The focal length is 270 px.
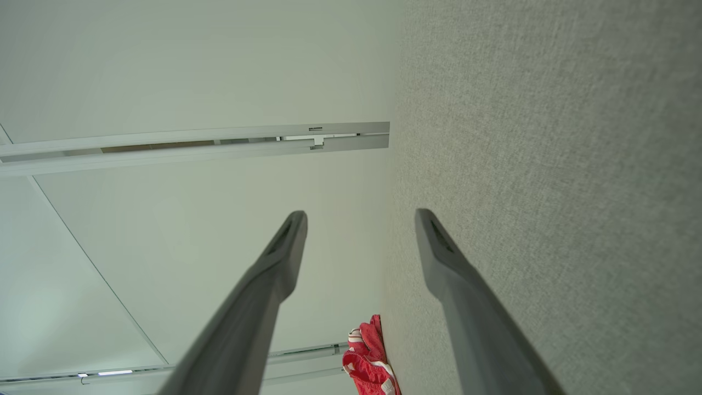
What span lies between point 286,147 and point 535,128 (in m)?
0.673

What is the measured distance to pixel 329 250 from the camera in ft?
3.132

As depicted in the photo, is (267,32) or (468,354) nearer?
(468,354)

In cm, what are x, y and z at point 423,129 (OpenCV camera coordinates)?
(7.0, -6.6, 26.5)

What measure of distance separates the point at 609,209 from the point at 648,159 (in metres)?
0.024

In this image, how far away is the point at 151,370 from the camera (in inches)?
46.30

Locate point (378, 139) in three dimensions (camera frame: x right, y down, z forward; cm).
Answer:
(7.5, -16.1, 76.3)

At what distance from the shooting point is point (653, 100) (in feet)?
0.288

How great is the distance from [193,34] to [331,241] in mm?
681

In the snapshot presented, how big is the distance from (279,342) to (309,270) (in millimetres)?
457

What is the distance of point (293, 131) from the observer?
722 millimetres

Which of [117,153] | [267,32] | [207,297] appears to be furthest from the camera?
[207,297]

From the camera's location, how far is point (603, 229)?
0.109 meters

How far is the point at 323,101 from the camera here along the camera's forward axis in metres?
0.690

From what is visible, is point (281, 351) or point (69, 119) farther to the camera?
point (281, 351)

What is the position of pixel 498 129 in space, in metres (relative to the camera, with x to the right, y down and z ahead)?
(0.087, -0.040, 0.160)

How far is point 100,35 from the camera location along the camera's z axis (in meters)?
0.562

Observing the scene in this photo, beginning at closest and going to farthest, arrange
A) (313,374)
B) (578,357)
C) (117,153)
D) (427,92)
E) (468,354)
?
(468,354) → (578,357) → (427,92) → (117,153) → (313,374)

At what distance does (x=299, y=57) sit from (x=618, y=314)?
2.250 ft

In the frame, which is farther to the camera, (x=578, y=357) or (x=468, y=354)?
(x=578, y=357)

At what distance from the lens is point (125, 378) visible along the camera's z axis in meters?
1.165

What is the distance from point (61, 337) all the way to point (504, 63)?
63.55 inches

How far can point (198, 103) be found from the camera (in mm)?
659
